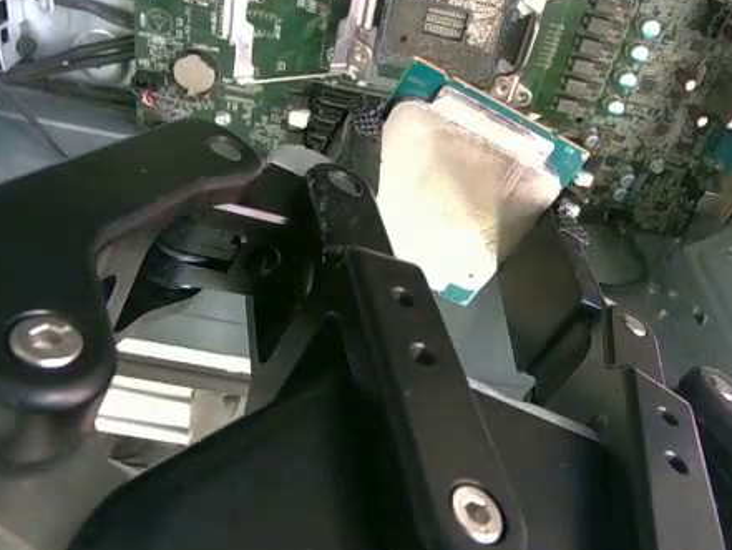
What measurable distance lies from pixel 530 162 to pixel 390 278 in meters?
0.064

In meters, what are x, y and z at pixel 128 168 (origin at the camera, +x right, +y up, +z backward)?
(-0.031, 0.014, -0.089)

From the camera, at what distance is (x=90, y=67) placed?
0.342m

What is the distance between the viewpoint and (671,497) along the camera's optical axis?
0.076 m

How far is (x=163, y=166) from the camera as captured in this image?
0.303ft

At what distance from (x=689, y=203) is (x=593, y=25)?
119mm

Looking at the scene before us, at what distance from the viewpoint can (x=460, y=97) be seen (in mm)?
133

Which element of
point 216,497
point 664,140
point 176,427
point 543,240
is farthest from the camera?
point 176,427

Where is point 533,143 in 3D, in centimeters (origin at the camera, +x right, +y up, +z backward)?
(3.6, 2.8, -13.7)

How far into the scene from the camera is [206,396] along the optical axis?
0.470 meters

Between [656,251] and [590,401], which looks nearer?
[590,401]

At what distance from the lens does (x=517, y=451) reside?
0.266ft

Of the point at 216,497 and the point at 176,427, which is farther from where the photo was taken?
the point at 176,427

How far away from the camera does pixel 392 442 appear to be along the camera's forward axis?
6.7cm

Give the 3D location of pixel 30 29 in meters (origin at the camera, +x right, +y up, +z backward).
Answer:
(-0.170, 0.125, -0.334)

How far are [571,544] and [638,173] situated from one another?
1.006ft

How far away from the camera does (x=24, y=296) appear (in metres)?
0.066

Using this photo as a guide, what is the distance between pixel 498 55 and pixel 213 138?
23.2 cm

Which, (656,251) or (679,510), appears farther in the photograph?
(656,251)

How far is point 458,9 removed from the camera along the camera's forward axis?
0.289 meters

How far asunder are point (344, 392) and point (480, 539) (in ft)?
0.079

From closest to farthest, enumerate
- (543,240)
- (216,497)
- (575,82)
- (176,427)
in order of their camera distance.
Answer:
(216,497), (543,240), (575,82), (176,427)

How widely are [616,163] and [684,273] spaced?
0.069 m
